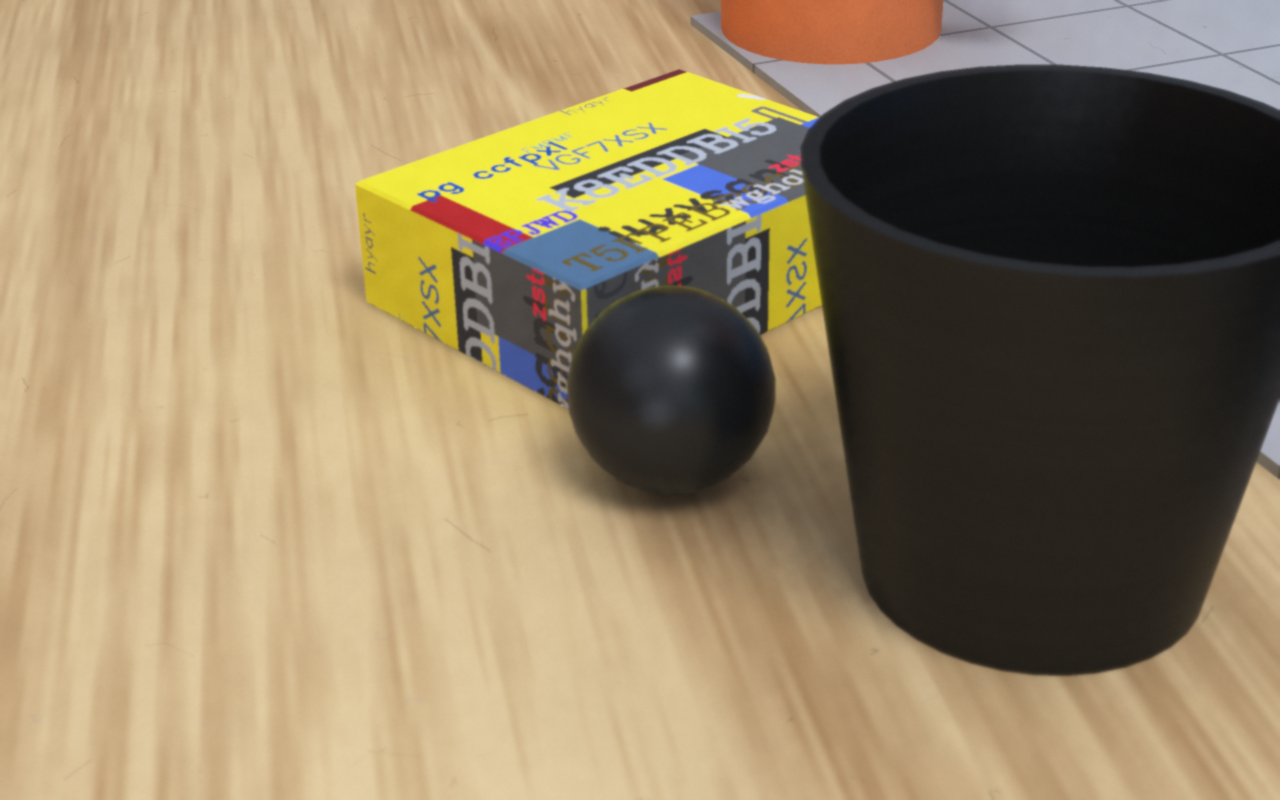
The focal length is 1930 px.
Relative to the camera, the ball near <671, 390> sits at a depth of 33.8 cm.
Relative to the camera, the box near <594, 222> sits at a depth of 39.7 cm.
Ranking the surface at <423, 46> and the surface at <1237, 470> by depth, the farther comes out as the surface at <423, 46>.
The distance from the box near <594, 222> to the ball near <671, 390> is 7.0 cm.
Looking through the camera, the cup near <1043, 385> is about 27.7 cm away.
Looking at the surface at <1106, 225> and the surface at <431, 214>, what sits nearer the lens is the surface at <1106, 225>.
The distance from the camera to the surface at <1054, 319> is 26.9 cm.
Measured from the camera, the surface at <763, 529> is 35.2 cm away.
